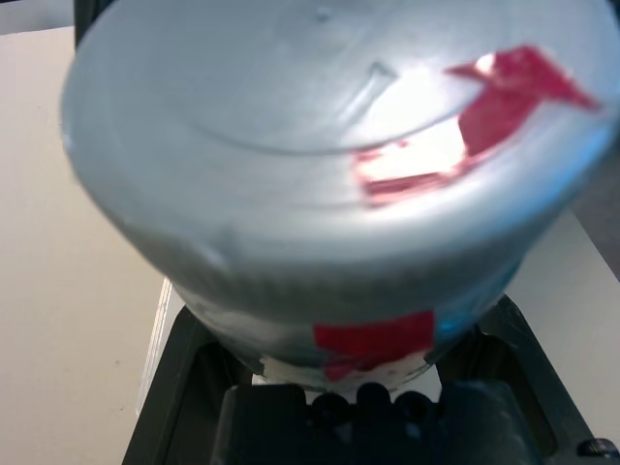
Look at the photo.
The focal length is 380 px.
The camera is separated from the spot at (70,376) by 8 in.
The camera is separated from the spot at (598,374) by 7 in.
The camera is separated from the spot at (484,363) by 3 in.
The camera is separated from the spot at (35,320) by 9 in.
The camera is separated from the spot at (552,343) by 7 in.
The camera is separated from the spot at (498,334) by 3 in.
